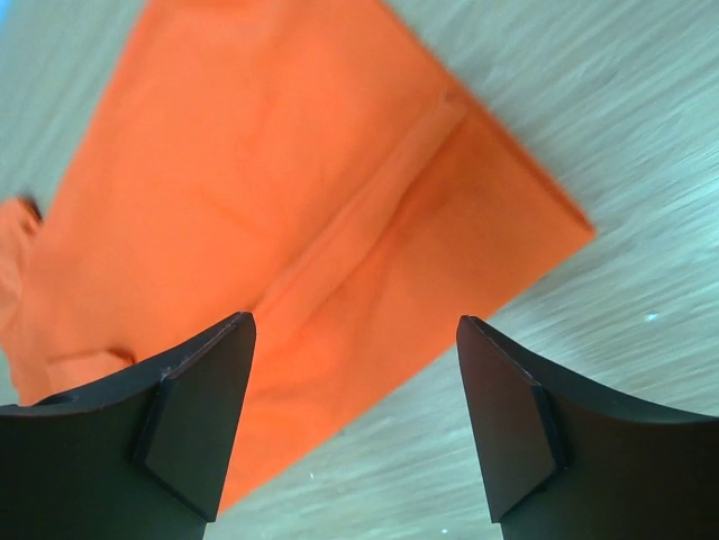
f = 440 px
farther from camera (the spot at pixel (629, 179) vs the spot at pixel (247, 239)): the spot at pixel (247, 239)
farther from camera (the spot at pixel (462, 200) vs the spot at pixel (235, 222)): the spot at pixel (235, 222)
farther from camera (the spot at pixel (437, 459) vs the spot at pixel (234, 403)): the spot at pixel (437, 459)
the spot at pixel (503, 331) distance from lens: 24.3 cm
3D distance between the spot at pixel (629, 179) and the spot at pixel (234, 403): 19.6 cm
